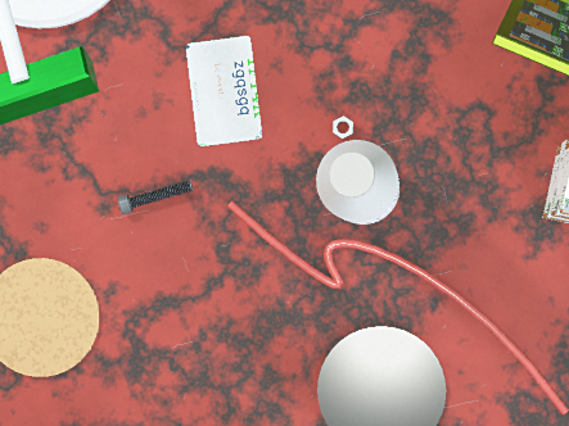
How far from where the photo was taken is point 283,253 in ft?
4.31

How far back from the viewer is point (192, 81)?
1327 mm

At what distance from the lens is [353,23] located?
1318 mm

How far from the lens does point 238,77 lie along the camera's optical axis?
4.345 ft

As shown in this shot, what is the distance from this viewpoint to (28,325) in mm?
1331

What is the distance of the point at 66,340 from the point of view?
4.356ft

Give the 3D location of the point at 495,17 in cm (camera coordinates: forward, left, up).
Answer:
(130.9, -17.2, 16.0)

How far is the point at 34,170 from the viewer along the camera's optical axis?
1337 millimetres

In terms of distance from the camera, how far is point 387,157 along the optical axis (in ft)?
3.84

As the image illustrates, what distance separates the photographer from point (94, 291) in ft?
4.37
